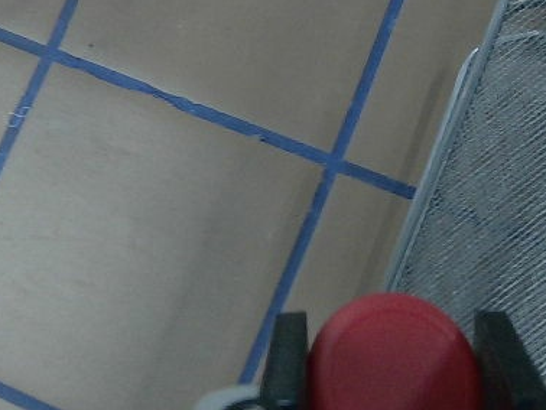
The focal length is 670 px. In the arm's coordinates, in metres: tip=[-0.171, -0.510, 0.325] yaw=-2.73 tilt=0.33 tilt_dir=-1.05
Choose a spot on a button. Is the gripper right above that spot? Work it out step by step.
Button: pixel (392, 383)
Going straight down, the gripper lands at: (390, 352)
Error right in the picture ≈ 0.000 m
Error up in the picture ≈ -0.003 m
Picture right, in the arm's axes = (cos(yaw), sin(yaw)) = (cos(-2.73), sin(-2.73)) = (-0.916, -0.400)
Picture up, in the arm's axes = (-sin(yaw), cos(yaw)) = (0.400, -0.916)
Move = error right · picture right + error up · picture up = 0.000 · (-0.916, -0.400) + (-0.003) · (0.400, -0.916) = (-0.001, 0.003) m
Target = tip + move = (-0.171, -0.510) + (-0.001, 0.003) = (-0.172, -0.507) m
Distance to move = √((-0.001)² + 0.003²) = 0.003 m
Lined up (within 0.02 m)? 0.003 < 0.02, so yes
